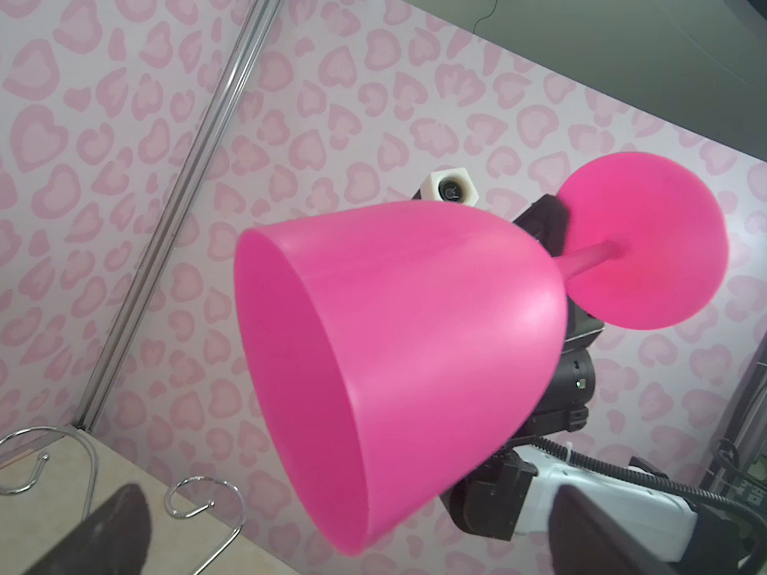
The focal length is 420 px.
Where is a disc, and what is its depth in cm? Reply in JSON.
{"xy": [638, 202], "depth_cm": 18.2}
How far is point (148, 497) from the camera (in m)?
0.713
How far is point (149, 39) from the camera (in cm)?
59.5
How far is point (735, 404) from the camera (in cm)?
69.1
